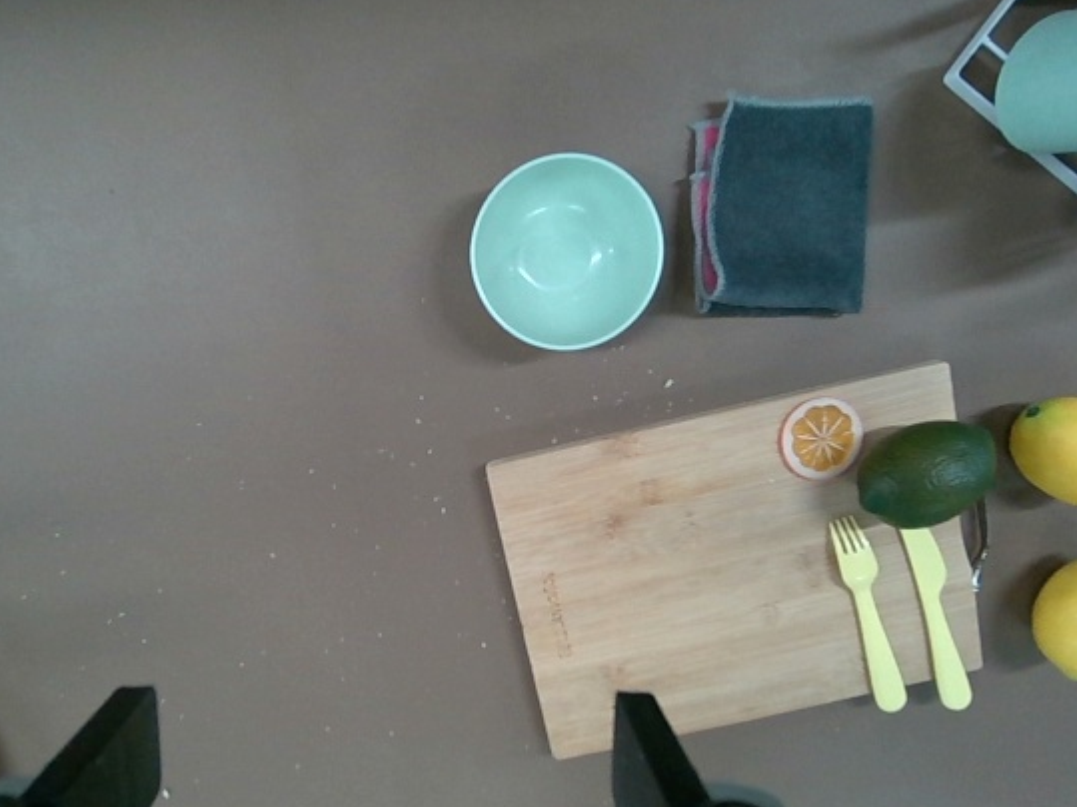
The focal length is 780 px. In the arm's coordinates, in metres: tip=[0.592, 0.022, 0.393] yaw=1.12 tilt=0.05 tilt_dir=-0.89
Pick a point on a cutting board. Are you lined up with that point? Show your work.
Cutting board: pixel (668, 550)
Where the gripper would land: (435, 424)
Error right in the picture ~ 0.167 m
Error up in the picture ~ -0.091 m
Picture right, in the arm's axes = (cos(yaw), sin(yaw)) = (cos(1.12), sin(1.12)) = (0.436, 0.900)
Picture up, in the arm's axes = (-sin(yaw), cos(yaw)) = (-0.900, 0.436)
Move = error right * picture right + error up * picture up = 0.167 * (0.436, 0.900) + (-0.091) * (-0.900, 0.436) = (0.155, 0.111) m
New position = tip + move = (0.592, 0.022) + (0.155, 0.111) = (0.747, 0.133) m
Distance to move = sqrt(0.155**2 + 0.111**2) = 0.191 m
Lined up (within 0.02 m)? 0.191 >= 0.02, so no
